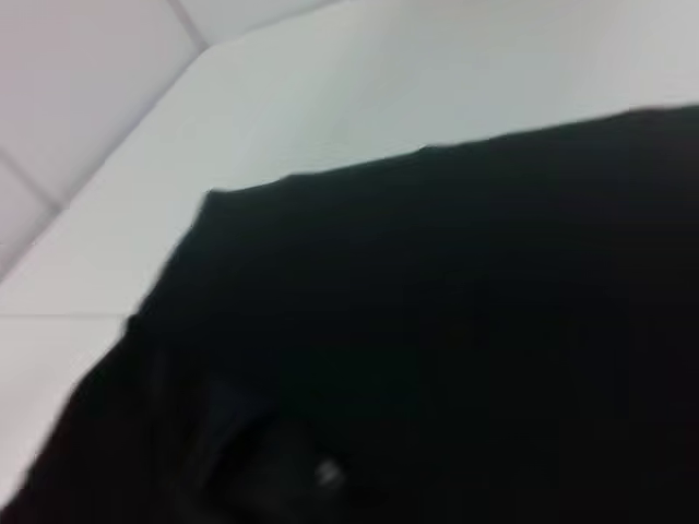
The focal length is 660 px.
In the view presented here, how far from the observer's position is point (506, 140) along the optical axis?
540mm

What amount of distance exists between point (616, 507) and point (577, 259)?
0.16 m

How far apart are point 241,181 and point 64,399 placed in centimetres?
27.9

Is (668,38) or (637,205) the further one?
(668,38)

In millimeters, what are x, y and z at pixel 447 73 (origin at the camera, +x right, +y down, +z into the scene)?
(93, -194, 676)

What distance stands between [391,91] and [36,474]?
485 millimetres

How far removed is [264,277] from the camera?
559 millimetres

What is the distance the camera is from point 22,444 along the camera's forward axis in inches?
21.86

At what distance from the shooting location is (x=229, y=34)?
108.5 centimetres

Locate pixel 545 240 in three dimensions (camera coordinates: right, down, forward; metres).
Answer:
(0.124, -0.015, 0.436)

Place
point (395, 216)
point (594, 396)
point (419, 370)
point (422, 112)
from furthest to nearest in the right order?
point (422, 112) → point (395, 216) → point (419, 370) → point (594, 396)

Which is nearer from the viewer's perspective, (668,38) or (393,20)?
(668,38)

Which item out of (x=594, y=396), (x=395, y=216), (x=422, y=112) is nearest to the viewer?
(x=594, y=396)

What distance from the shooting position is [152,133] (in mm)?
958

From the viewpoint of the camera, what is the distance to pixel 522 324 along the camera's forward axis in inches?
15.52

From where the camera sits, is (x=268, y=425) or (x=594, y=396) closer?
(x=594, y=396)

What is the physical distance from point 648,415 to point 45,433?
0.46 metres

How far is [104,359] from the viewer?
586 millimetres

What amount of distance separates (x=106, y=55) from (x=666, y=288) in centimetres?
87.5

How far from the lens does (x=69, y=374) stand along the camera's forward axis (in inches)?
23.51

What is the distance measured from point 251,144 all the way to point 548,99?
0.35 meters

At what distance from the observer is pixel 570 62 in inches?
22.98

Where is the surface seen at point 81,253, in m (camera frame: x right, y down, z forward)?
(-0.319, -0.012, 0.775)
